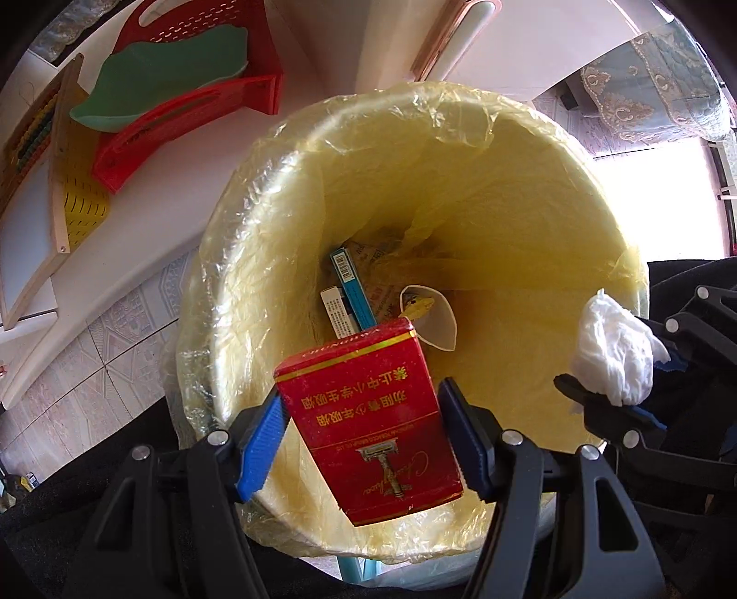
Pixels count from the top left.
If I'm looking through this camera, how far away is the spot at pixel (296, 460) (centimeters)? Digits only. 14.0
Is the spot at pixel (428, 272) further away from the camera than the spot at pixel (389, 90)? Yes
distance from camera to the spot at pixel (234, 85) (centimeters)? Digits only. 15.0
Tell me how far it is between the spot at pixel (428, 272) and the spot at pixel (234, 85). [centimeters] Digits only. 27.4
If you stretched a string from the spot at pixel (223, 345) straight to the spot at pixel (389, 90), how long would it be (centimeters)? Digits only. 11.2
